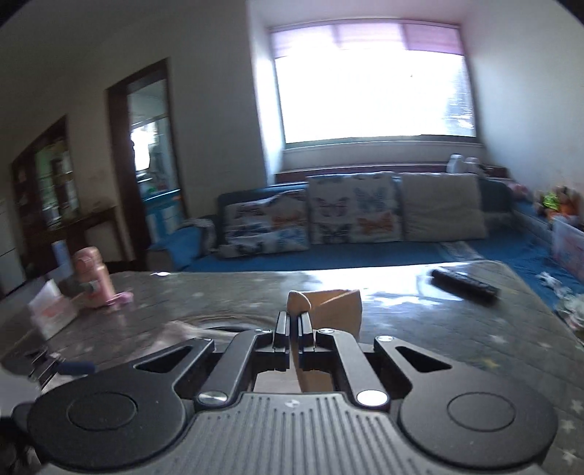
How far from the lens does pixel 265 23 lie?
2.008m

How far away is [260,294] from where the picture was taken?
55.5cm

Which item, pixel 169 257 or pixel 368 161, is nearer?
pixel 169 257

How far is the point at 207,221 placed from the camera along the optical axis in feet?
6.156

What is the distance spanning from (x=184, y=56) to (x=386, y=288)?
2389 mm

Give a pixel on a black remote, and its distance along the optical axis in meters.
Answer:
[464, 283], 0.448 meters

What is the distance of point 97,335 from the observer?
0.438 meters

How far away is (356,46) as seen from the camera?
2081 millimetres

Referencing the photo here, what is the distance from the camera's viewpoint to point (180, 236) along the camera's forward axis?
63.15 inches

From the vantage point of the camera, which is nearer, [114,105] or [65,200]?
[114,105]

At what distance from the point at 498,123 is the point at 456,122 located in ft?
1.747

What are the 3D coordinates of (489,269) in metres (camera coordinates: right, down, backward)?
(0.452, 0.037, -0.499)

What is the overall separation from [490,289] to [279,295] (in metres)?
0.420

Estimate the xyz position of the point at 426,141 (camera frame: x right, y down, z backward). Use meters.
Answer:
(1.295, -1.071, -2.220)

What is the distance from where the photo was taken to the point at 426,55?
6.446 feet

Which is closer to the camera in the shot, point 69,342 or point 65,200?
point 69,342

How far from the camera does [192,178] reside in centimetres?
213.4

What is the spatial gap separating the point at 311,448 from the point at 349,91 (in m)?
2.862
